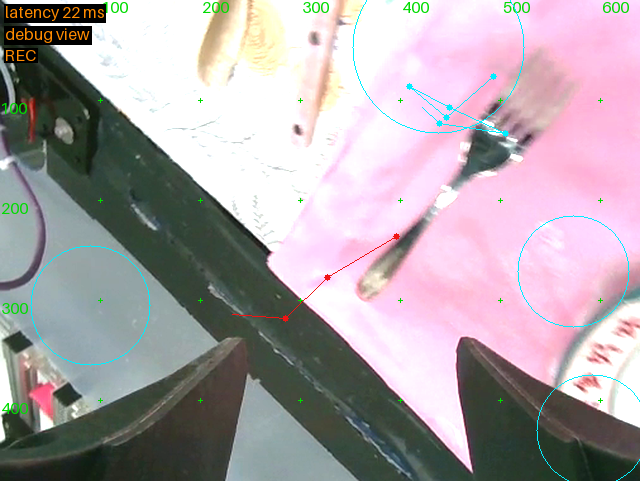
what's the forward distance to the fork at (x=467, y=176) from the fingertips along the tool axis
Approximately 9.6 centimetres
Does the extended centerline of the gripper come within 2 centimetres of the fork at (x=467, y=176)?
No
